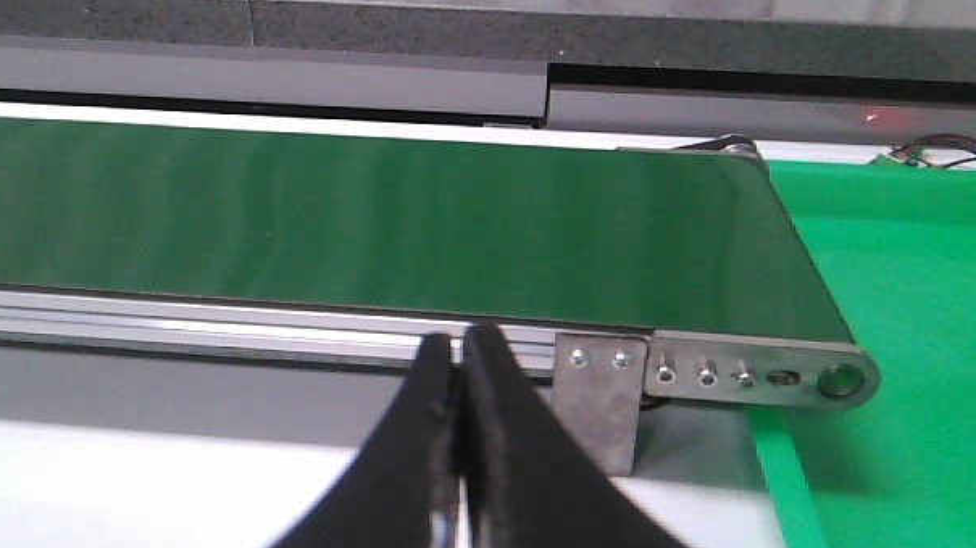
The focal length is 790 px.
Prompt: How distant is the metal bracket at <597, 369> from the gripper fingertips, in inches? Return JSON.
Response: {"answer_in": 7.6}

